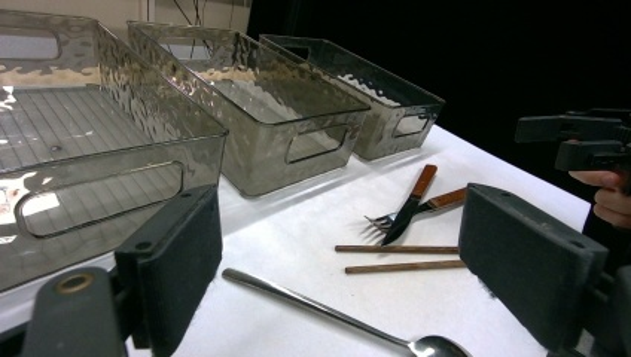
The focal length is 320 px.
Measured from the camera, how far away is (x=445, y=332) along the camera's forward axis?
229 mm

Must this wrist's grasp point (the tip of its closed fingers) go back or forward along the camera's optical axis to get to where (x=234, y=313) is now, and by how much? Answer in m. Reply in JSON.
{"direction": "forward", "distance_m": 0.083}

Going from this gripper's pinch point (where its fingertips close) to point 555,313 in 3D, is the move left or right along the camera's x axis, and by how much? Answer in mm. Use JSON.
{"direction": "right", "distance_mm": 40}

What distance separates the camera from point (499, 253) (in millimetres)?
82

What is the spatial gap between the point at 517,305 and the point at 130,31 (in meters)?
0.434

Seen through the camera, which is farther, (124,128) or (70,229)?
(124,128)

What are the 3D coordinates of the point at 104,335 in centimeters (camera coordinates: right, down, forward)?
(-3.0, 2.3, 4.6)

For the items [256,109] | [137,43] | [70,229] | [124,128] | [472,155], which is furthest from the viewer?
[472,155]

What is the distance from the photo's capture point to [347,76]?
57.8 cm

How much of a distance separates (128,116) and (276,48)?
223 mm

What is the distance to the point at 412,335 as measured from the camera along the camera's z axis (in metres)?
0.219

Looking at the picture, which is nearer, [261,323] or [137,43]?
[261,323]

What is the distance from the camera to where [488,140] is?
3.717ft

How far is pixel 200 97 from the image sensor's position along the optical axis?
29.4cm

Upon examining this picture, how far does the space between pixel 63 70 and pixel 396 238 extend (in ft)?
1.288

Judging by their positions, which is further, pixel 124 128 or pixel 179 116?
pixel 124 128

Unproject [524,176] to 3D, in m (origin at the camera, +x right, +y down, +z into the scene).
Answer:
(0.343, -0.004, 0.526)

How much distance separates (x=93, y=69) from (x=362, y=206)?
1.120 feet

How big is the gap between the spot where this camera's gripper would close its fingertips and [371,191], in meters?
0.251

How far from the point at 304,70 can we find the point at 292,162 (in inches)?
6.43

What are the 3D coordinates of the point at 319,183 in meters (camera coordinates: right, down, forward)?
(0.004, 0.005, 0.341)

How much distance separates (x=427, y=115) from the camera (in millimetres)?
444

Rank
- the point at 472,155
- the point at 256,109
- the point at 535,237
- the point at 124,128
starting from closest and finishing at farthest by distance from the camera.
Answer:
the point at 535,237
the point at 124,128
the point at 256,109
the point at 472,155

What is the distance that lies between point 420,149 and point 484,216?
0.428 metres

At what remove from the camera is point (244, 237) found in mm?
251

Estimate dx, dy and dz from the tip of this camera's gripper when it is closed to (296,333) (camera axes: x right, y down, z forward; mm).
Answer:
(-21, 88, 84)

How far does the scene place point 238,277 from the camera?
21.8 centimetres
